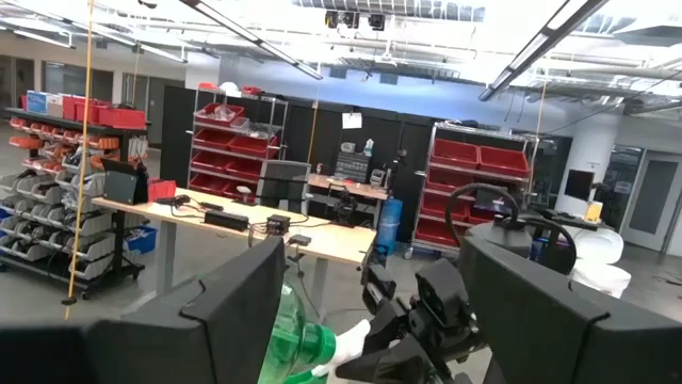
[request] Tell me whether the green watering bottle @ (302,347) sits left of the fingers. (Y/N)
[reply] Y.
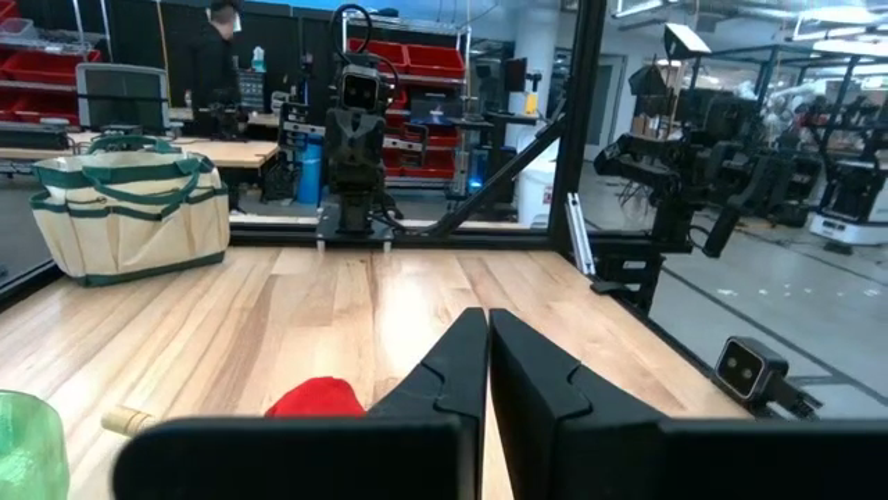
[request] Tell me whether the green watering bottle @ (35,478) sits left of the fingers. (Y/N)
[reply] Y.
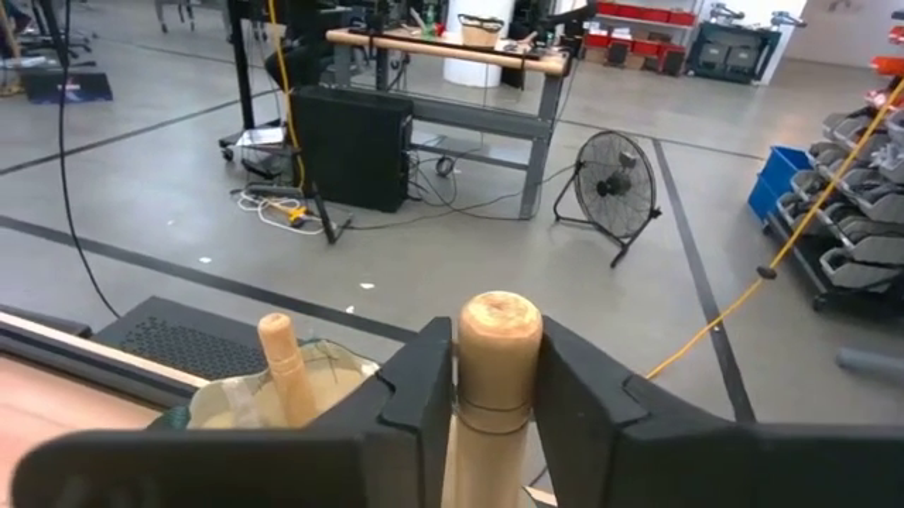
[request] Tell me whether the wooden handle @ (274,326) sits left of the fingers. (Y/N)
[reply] Y.
